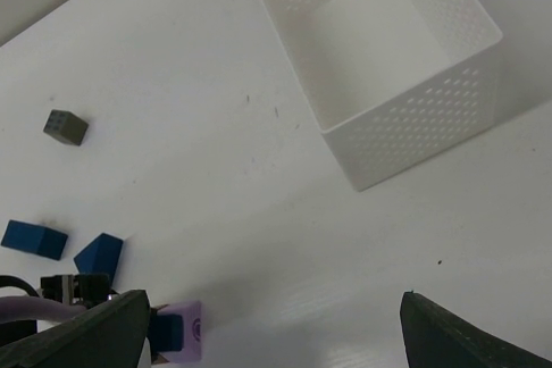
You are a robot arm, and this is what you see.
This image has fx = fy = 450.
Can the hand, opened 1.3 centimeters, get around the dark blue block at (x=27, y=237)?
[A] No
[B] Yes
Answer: A
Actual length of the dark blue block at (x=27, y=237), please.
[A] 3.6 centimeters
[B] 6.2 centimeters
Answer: B
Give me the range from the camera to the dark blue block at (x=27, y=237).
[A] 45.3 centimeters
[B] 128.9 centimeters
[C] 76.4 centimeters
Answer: A
